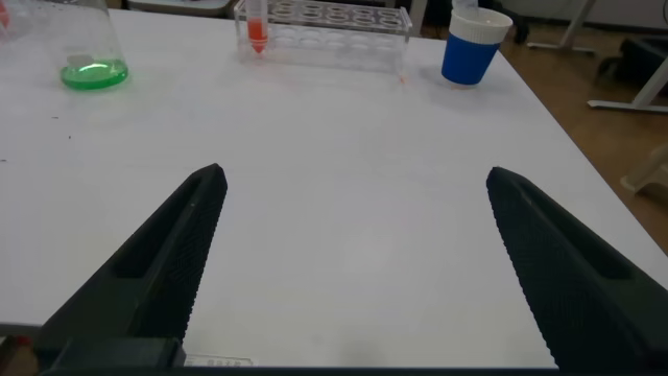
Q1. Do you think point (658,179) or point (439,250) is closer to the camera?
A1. Point (439,250).

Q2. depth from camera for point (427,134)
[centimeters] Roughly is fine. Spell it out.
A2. Forty centimetres.

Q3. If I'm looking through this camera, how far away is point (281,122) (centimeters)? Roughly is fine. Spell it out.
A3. Thirty-nine centimetres.

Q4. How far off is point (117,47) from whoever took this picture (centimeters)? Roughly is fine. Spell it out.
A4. Forty-one centimetres.

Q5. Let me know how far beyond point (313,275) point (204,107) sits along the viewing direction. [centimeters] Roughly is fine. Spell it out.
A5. Fifteen centimetres.

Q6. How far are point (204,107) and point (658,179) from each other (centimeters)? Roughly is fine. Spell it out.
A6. One hundred eighty-one centimetres.

